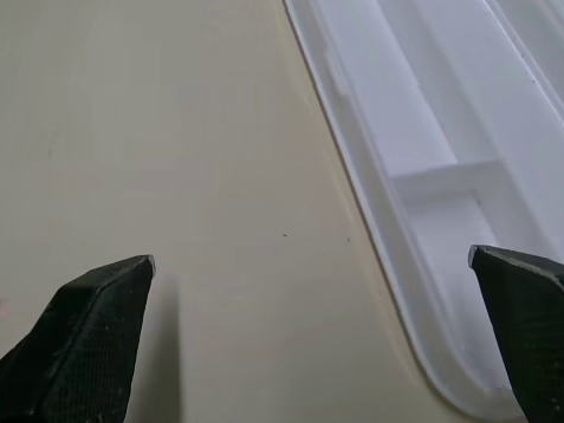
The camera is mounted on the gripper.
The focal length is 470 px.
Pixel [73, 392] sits 0.063 m from the camera.
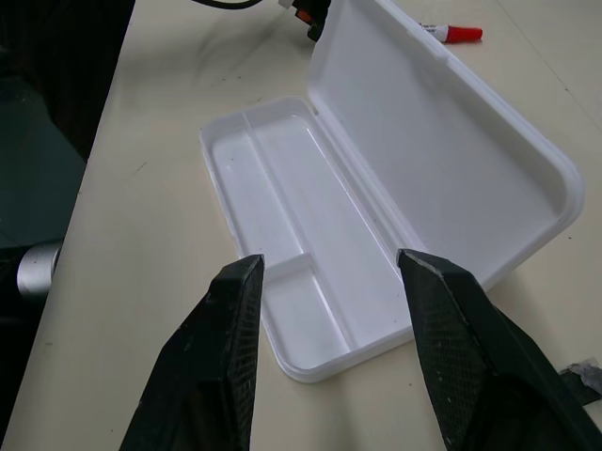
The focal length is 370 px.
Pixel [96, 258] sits 0.232 m from the camera.
